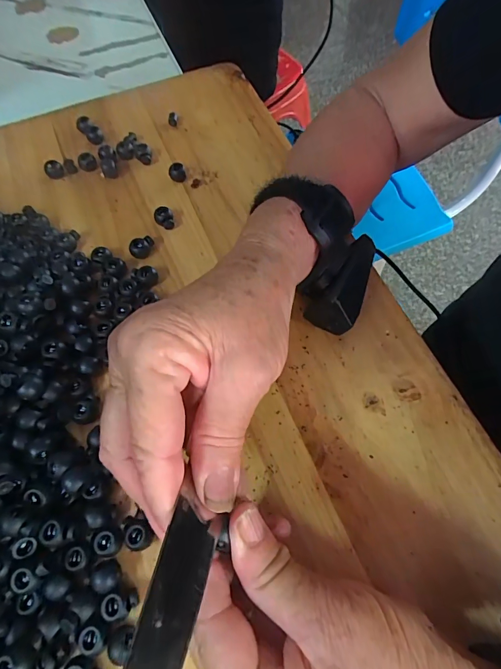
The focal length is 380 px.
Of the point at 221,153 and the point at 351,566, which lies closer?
the point at 351,566

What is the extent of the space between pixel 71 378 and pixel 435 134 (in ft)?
1.017

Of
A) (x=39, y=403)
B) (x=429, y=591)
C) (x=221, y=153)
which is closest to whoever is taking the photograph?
(x=429, y=591)

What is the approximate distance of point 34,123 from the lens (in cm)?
37.9

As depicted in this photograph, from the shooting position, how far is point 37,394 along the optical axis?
0.231 meters

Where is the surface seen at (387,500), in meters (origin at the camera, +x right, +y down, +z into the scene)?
(0.081, 0.098, 0.223)

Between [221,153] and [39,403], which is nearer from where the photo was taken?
[39,403]

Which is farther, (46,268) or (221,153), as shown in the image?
(221,153)

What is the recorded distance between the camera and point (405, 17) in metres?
0.688

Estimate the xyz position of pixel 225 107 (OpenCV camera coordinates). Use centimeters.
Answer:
(-2.5, -22.3, 37.2)

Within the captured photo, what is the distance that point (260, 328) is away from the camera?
15.5 cm

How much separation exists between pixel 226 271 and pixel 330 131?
169mm

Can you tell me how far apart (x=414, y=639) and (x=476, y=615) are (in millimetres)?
89

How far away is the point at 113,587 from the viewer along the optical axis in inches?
7.83

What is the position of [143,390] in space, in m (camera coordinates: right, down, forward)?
(-0.040, 0.021, 0.141)

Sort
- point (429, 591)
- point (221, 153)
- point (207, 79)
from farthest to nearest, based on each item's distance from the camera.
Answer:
point (207, 79), point (221, 153), point (429, 591)

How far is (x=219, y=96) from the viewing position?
1.253 ft

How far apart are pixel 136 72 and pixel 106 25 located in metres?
0.111

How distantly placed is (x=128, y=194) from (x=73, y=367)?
167 mm

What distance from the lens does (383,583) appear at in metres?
0.203

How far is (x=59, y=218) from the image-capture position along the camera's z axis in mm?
328

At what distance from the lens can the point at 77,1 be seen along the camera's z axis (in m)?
0.543

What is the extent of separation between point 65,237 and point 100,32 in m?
0.367
